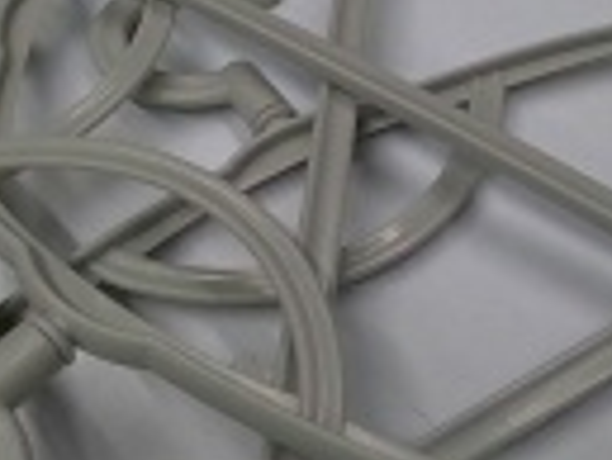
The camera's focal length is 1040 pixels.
Question: From the camera, how far is the surface at <410, 343>?
Answer: 24.7 centimetres

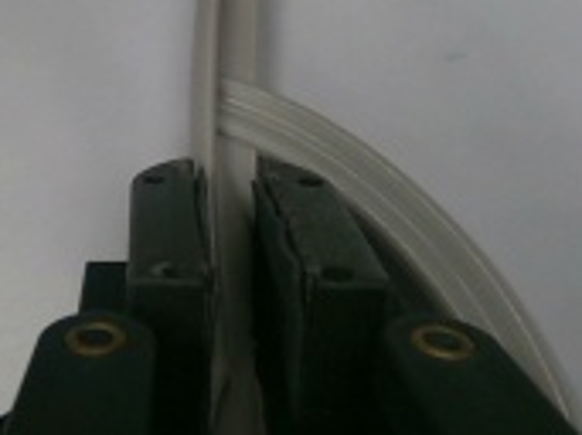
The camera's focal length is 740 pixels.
Question: From the camera, how far is the surface at <396, 276>?
Answer: 9.8 centimetres

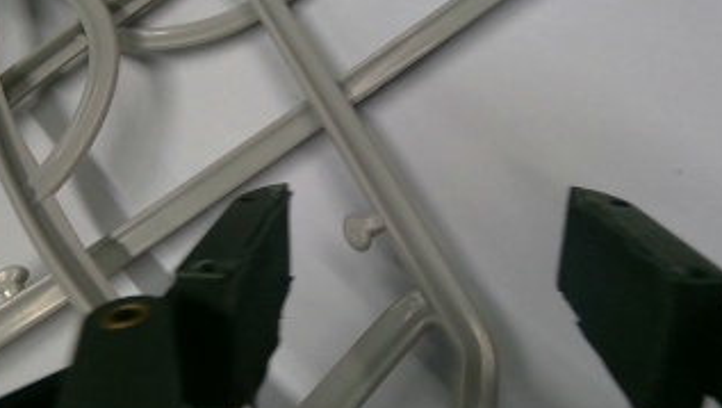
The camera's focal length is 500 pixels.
Question: From the camera, how far is the surface at <103, 188>?
Answer: 16.7 centimetres

